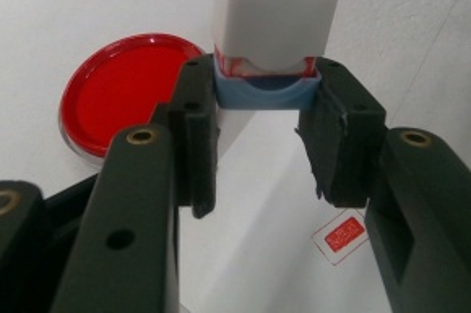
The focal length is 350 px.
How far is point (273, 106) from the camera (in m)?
0.10
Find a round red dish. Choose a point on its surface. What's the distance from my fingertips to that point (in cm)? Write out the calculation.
Where the fingertips would meet: pixel (251, 103), depth ≈ 10.8 cm
Round red dish: pixel (122, 81), depth ≈ 18.1 cm
Forward = object depth − fingertip depth = 18.1 − 10.8 = 7.3 cm
Right of the fingertips ≈ -6.3 cm
Down from the fingertips ≈ -1.4 cm
Total distance = √(forward² + right² + down²) = √(7.3² + (-6.3)² + (-1.4)²) = 9.7 cm
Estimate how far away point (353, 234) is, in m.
0.14
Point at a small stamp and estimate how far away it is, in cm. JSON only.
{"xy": [340, 235], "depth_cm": 13.5}
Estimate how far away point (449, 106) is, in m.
0.16
